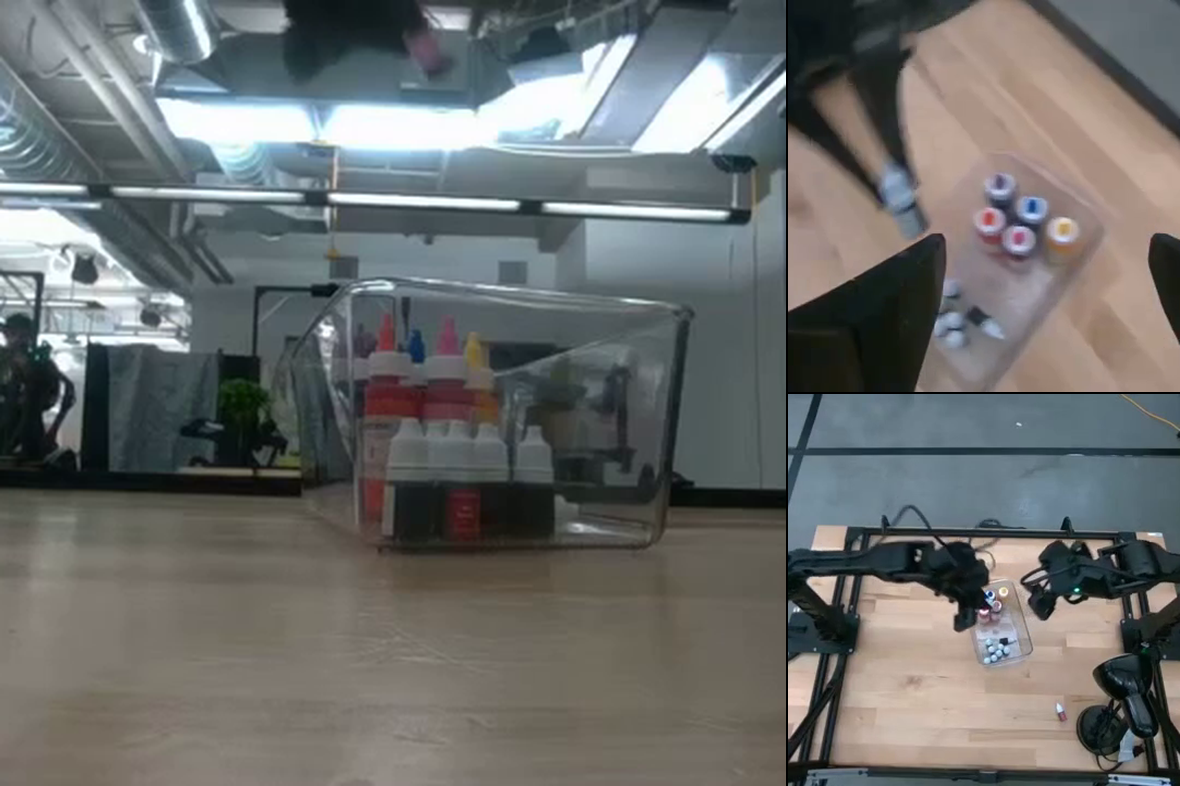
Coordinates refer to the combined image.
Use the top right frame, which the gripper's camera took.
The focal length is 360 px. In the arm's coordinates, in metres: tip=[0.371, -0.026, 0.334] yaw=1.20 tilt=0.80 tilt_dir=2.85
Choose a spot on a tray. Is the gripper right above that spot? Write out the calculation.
Tray: pixel (1023, 272)
Where the gripper would land: (1052, 330)
Offset right in the image ≈ -0.034 m
Offset up in the image ≈ 0.068 m
Image right, in the arm's axes = (cos(yaw), sin(yaw)) = (cos(1.20), sin(1.20)) = (0.362, 0.932)
Image up, in the arm's axes = (-sin(yaw), cos(yaw)) = (-0.932, 0.362)
Move = offset right · image right + offset up · image up = -0.034 · (0.362, 0.932) + 0.068 · (-0.932, 0.362) = (-0.076, -0.007) m
Target = tip + move = (0.371, -0.026) + (-0.076, -0.007) = (0.295, -0.033) m
Length of the move = √((-0.076)² + (-0.007)²) = 0.076 m
Lined up (within 0.02 m)? 0.076 ≥ 0.02, so no
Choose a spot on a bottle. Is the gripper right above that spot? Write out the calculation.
Bottle: pixel (898, 199)
Where the gripper would land: (1052, 330)
Offset right in the image ≈ -0.087 m
Offset up in the image ≈ 0.052 m
Image right, in the arm's axes = (cos(yaw), sin(yaw)) = (cos(1.20), sin(1.20)) = (0.362, 0.932)
Image up, in the arm's axes = (-sin(yaw), cos(yaw)) = (-0.932, 0.362)
Move = offset right · image right + offset up · image up = -0.087 · (0.362, 0.932) + 0.052 · (-0.932, 0.362) = (-0.080, -0.062) m
Target = tip + move = (0.371, -0.026) + (-0.080, -0.062) = (0.291, -0.088) m
Length of the move = √((-0.080)² + (-0.062)²) = 0.101 m
Lined up (within 0.02 m)? 0.101 ≥ 0.02, so no
